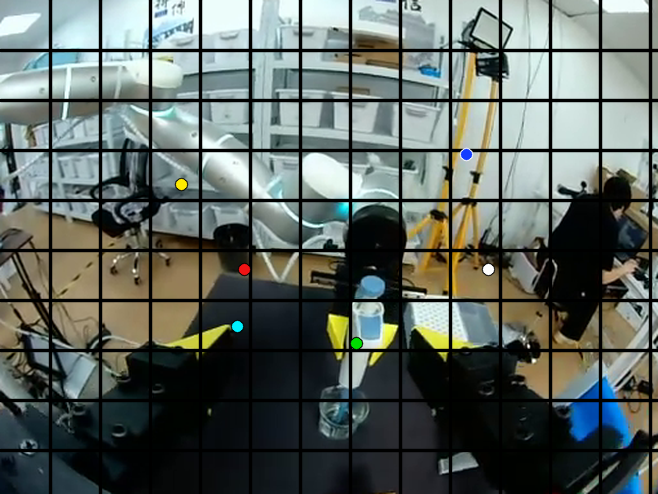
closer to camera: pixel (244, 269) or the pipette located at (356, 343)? pipette located at (356, 343)
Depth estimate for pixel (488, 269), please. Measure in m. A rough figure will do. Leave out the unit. 2.1
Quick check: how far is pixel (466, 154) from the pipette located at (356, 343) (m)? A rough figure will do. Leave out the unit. 2.2
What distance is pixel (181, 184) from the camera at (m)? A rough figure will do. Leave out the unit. 1.8
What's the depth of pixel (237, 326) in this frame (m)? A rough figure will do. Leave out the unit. 0.5
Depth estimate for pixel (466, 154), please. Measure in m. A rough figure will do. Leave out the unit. 1.9
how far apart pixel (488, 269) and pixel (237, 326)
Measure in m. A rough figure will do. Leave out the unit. 2.3
